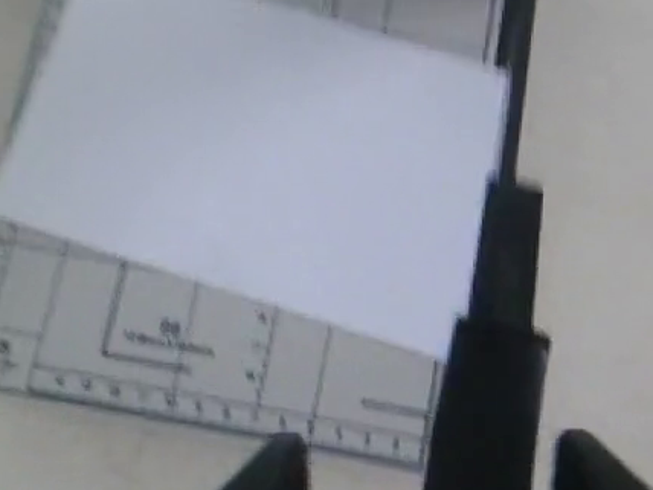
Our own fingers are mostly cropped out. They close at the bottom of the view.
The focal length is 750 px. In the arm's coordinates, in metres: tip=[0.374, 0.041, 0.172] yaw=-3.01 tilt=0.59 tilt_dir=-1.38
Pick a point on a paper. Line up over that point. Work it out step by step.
Paper: at (255, 209)
Where the gripper would land: (431, 480)
Offset right in the picture ≈ -0.071 m
Offset up in the picture ≈ 0.093 m
Picture right, in the arm's axes = (cos(yaw), sin(yaw)) = (cos(-3.01), sin(-3.01)) = (-0.991, -0.131)
Picture up, in the arm's axes = (-sin(yaw), cos(yaw)) = (0.131, -0.991)
Move = offset right × picture right + offset up × picture up = -0.071 × (-0.991, -0.131) + 0.093 × (0.131, -0.991) = (0.083, -0.083) m
Target = tip + move = (0.374, 0.041) + (0.083, -0.083) = (0.457, -0.042) m
Distance to move = √(0.083² + (-0.083)²) = 0.117 m
Lined up before the move (within 0.02 m)? 0.117 ≥ 0.02, so no
